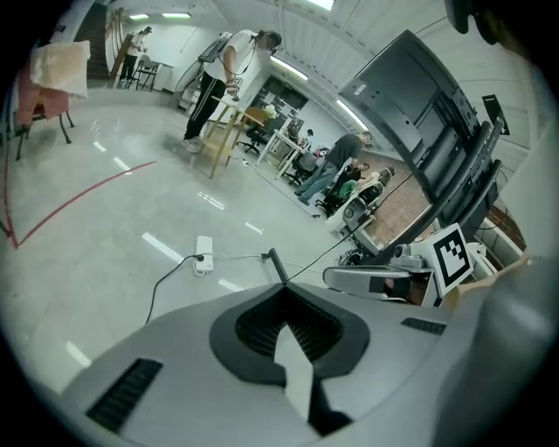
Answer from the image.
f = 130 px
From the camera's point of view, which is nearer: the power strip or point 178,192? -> the power strip
